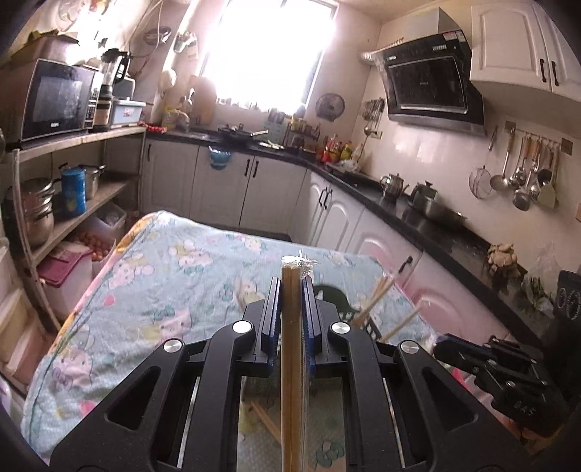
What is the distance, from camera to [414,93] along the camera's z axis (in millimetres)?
1118

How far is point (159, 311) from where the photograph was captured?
32.4 centimetres

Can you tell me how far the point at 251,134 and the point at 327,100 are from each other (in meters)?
0.93

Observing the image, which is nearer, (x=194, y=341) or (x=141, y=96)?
(x=194, y=341)

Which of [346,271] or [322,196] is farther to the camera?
[322,196]

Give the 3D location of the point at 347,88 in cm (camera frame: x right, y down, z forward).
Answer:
(59.2, -147.8, 192.2)

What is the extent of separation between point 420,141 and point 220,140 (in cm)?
142.1

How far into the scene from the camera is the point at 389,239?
2.588 feet

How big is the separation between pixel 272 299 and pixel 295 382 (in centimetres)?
4.8

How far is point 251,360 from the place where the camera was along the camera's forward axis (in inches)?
2.63

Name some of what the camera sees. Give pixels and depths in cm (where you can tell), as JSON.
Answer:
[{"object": "basket", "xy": [332, 295], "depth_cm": 27.7}, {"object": "black counter", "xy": [429, 217]}]

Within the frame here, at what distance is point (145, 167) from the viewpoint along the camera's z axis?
4.445ft

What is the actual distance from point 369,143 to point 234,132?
119.5 cm

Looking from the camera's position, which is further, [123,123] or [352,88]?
[352,88]

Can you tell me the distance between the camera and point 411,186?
1342 millimetres

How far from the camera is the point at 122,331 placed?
0.25 meters

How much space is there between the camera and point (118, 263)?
1.222ft

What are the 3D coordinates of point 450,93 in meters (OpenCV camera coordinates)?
(0.903, -0.779, 0.832)
